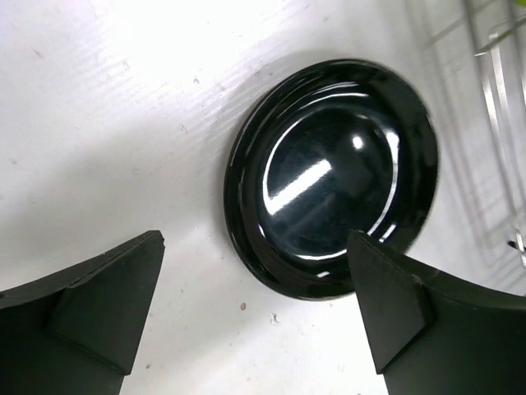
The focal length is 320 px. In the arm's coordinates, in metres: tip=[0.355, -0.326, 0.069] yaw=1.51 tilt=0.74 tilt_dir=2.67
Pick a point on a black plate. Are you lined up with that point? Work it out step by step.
Black plate: pixel (329, 173)
Spot straight below the gripper: (236, 220)
Gap right in the image ≈ 0.062 m
Gap up in the image ≈ 0.022 m
Image right, in the arm's axes = (cos(yaw), sin(yaw)) = (cos(1.51), sin(1.51)) = (0.061, 0.998)
Image up, in the arm's axes = (-sin(yaw), cos(yaw)) = (-0.998, 0.061)
Move = gap right * image right + gap up * image up = 0.062 * (0.061, 0.998) + 0.022 * (-0.998, 0.061) = (-0.018, 0.063) m
New position = tip + move = (0.355, -0.326) + (-0.018, 0.063) = (0.337, -0.263) m
Length of the move = sqrt((-0.018)^2 + 0.063^2) = 0.066 m
Lined up (within 0.02 m)? 0.066 >= 0.02, so no
